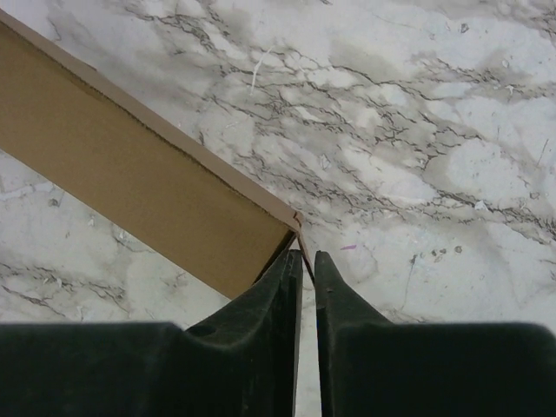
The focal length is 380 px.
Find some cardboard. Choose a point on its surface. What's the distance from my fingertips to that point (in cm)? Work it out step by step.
Where the fingertips would meet: pixel (307, 258), depth ≈ 14.9 cm
Cardboard: pixel (36, 100), depth ≈ 17.7 cm
Forward = object depth − fingertip depth = 17.7 − 14.9 = 2.8 cm
Right of the fingertips ≈ -13.0 cm
Down from the fingertips ≈ -7.1 cm
Straight-line distance = √(forward² + right² + down²) = √(2.8² + (-13.0)² + (-7.1)²) = 15.1 cm
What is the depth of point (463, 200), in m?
0.284
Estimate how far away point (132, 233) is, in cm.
18.8
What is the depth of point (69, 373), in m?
0.031
